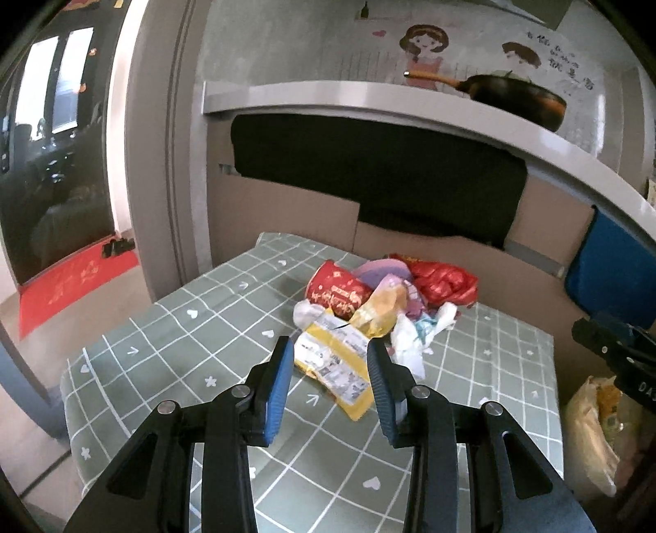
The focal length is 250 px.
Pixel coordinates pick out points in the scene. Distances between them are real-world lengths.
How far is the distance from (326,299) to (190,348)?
17.7 cm

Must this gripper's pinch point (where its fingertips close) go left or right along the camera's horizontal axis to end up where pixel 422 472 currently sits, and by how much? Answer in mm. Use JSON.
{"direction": "right", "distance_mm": 22}

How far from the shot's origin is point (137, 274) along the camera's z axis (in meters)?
1.17

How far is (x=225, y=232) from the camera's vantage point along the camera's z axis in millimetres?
714

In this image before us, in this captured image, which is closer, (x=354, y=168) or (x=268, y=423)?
(x=268, y=423)

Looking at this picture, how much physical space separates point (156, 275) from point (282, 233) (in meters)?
0.46

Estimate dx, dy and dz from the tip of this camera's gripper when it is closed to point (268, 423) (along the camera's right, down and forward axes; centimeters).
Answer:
(-1.8, 1.0, -6.4)

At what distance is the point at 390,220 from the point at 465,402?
1.107 feet

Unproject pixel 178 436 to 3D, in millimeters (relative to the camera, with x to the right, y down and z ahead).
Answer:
(-44, 47, 54)

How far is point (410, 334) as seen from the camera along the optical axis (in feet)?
0.92

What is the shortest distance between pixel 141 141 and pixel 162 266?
391mm

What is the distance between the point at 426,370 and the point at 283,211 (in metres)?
0.46

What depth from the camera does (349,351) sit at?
241 millimetres

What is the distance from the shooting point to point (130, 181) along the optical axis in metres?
0.49

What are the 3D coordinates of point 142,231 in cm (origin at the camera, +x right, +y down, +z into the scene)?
(-54.0, -13.0, 57.9)

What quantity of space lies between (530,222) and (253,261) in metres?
0.50

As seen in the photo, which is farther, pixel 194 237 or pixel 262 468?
pixel 194 237

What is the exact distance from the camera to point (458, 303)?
1.038 ft

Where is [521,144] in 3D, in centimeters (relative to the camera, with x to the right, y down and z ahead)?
(30.0, -20.6, 26.4)

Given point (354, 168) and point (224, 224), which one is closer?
point (354, 168)

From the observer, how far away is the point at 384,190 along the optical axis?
1.416 ft

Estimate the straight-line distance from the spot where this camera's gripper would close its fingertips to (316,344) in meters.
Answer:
0.13

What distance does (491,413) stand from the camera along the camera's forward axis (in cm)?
5.8

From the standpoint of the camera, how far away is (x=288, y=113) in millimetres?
466

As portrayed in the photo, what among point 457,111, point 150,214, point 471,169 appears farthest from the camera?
point 150,214

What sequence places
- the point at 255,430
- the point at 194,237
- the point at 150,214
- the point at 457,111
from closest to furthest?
the point at 255,430
the point at 457,111
the point at 150,214
the point at 194,237

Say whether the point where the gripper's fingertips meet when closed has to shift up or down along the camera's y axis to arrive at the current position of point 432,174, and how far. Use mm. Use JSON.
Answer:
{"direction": "up", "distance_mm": 207}
